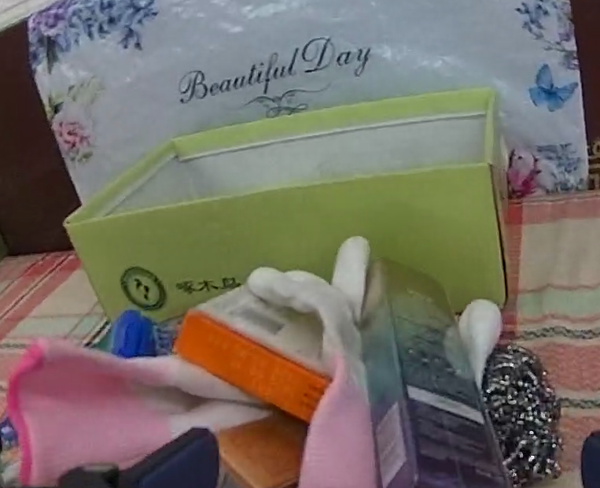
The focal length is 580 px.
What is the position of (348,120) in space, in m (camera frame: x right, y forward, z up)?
(0.036, 0.443, 0.095)

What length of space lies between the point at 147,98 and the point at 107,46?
0.064 metres

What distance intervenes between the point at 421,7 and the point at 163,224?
24.1 cm

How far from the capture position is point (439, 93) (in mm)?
413

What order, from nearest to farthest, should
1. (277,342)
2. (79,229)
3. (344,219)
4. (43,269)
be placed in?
1. (277,342)
2. (344,219)
3. (79,229)
4. (43,269)

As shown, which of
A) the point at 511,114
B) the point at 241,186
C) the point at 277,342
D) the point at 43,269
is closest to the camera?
the point at 277,342

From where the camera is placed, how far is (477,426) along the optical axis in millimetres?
183

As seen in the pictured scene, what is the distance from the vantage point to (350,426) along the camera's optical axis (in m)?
0.179

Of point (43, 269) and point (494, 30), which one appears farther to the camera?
point (43, 269)

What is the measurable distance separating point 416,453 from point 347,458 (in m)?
0.022

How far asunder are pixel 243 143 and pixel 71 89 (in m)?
0.192

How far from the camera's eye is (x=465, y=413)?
18.7cm

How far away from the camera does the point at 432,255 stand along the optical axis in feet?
1.001

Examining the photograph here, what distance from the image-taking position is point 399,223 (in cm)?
30.1

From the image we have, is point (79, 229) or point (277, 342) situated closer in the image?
point (277, 342)

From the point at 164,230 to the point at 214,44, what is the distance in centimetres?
19.4

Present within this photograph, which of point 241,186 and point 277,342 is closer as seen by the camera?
point 277,342

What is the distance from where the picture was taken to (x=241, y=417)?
0.203 metres

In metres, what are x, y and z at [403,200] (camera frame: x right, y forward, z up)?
(0.052, 0.294, 0.022)

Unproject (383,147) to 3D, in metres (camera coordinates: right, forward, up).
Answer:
(0.063, 0.443, 0.074)

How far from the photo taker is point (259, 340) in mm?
206

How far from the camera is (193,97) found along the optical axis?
1.618 feet

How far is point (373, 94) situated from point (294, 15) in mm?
89
